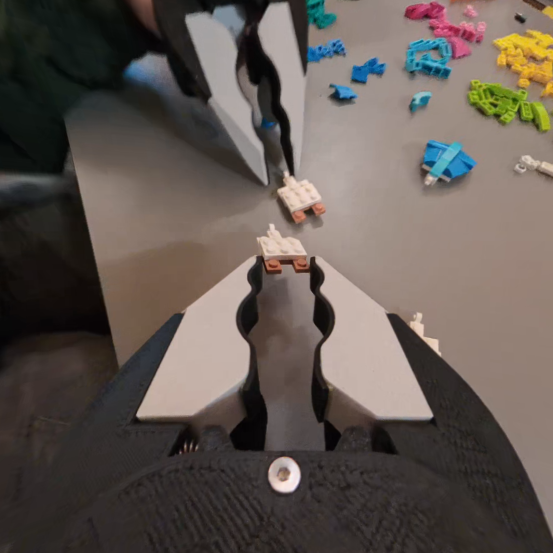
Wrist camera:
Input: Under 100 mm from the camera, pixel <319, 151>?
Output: no
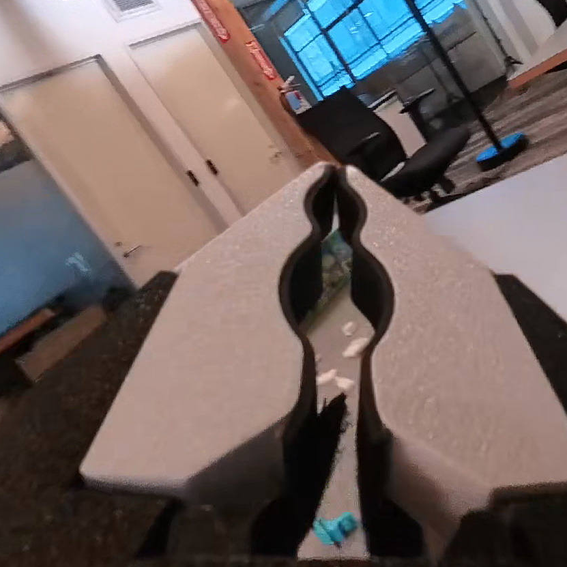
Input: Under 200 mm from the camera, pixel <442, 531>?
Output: yes
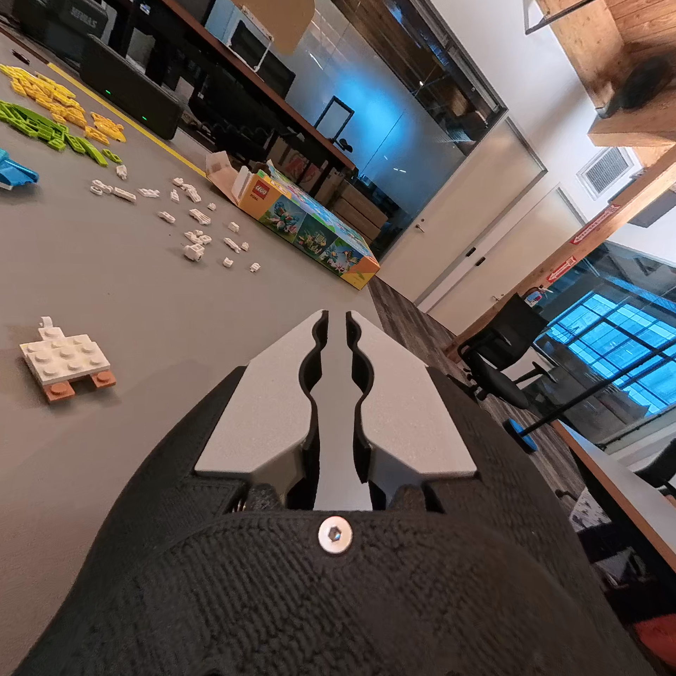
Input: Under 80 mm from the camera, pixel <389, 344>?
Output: no
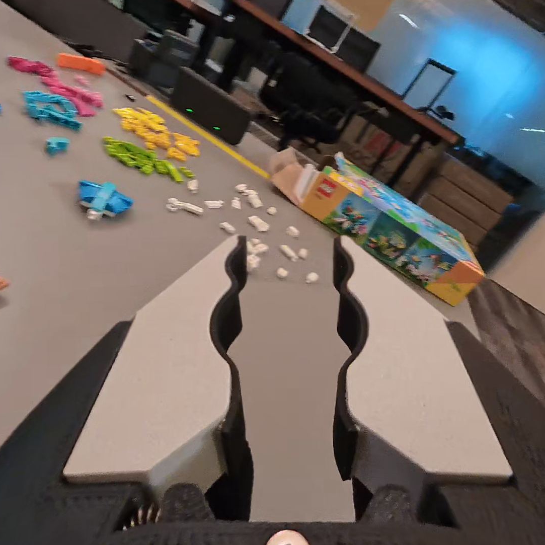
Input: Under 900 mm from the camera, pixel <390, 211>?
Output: yes
